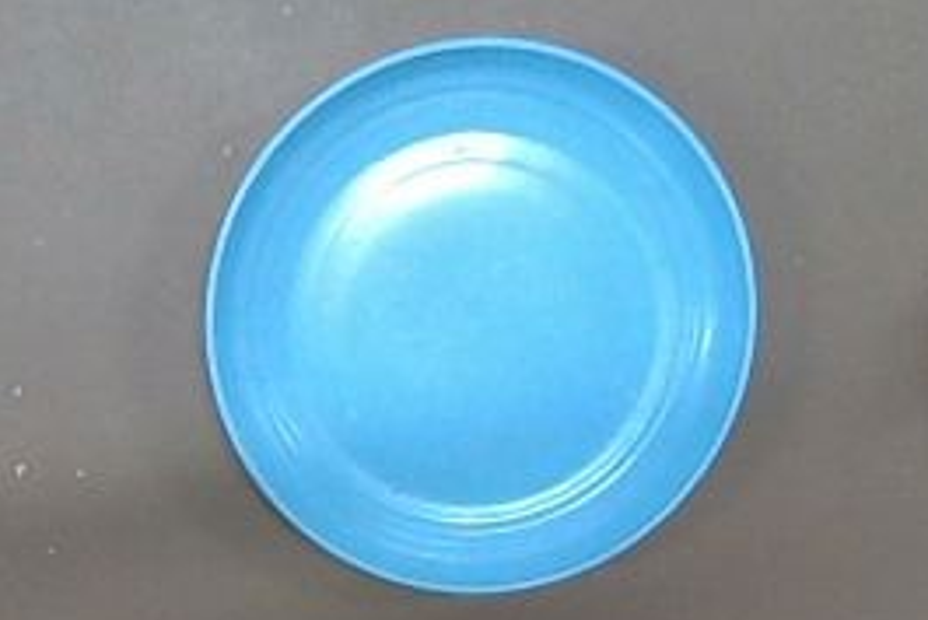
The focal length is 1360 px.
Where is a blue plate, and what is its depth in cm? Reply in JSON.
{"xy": [485, 306], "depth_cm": 50.3}
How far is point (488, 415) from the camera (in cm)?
51.1
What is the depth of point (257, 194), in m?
0.480
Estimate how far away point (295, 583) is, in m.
0.530
